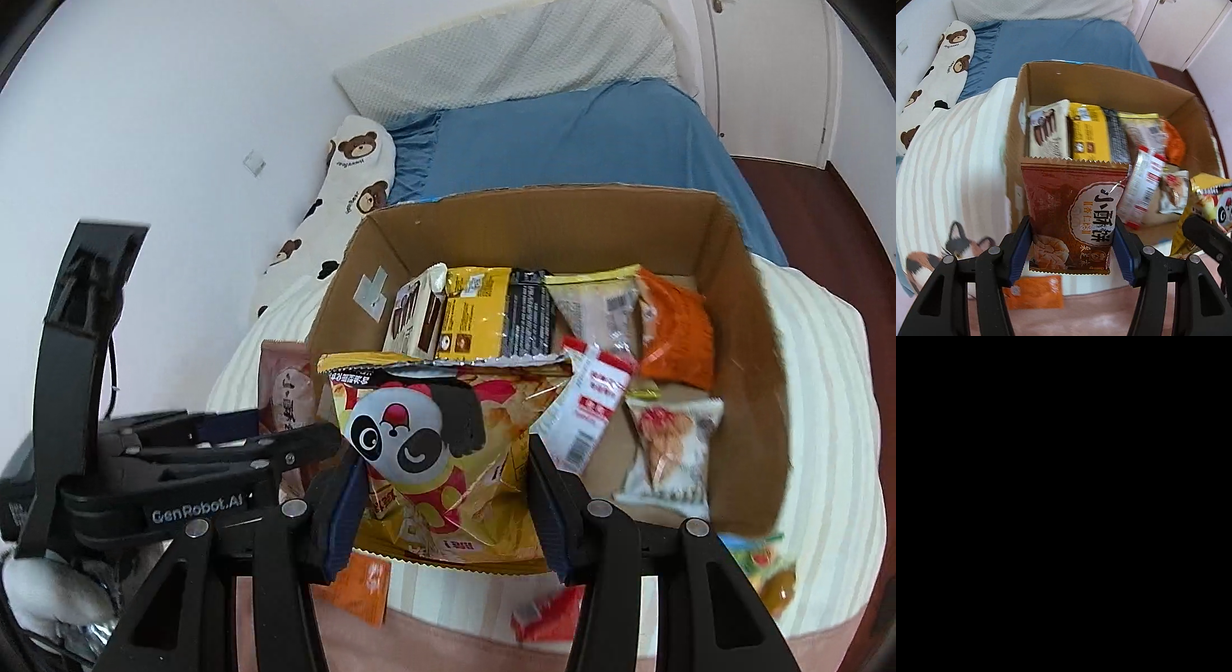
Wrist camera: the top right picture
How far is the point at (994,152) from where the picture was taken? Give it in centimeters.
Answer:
Estimated at 24.3 cm.
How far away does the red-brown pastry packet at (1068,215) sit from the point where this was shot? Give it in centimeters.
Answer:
Estimated at 9.4 cm.
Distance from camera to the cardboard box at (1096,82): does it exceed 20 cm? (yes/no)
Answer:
yes
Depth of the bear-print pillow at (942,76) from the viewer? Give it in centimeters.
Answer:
Maybe 66.2 cm.
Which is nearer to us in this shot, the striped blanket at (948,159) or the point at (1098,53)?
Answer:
The striped blanket at (948,159), by the look of it.
